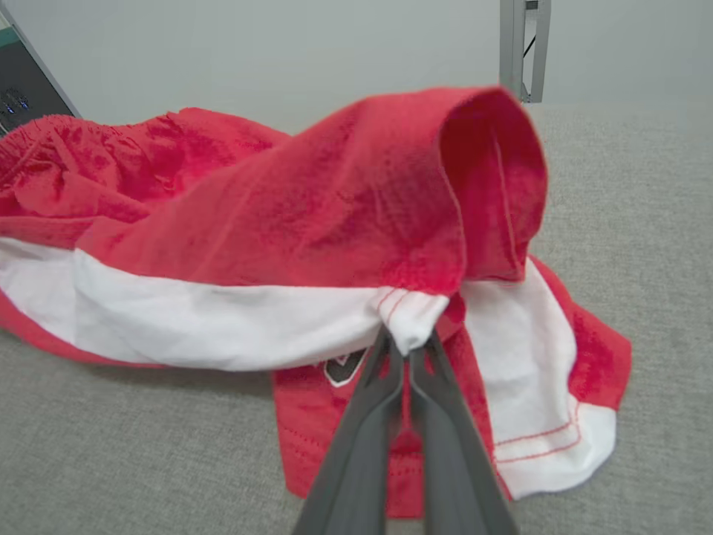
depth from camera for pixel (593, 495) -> 9.4 cm
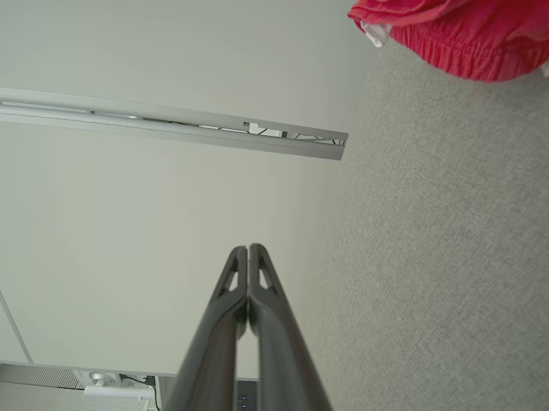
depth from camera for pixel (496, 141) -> 17.3 cm
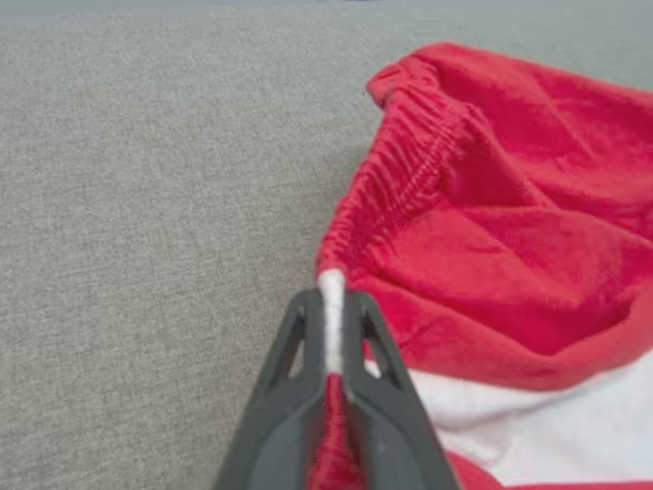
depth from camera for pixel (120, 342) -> 16.3 cm
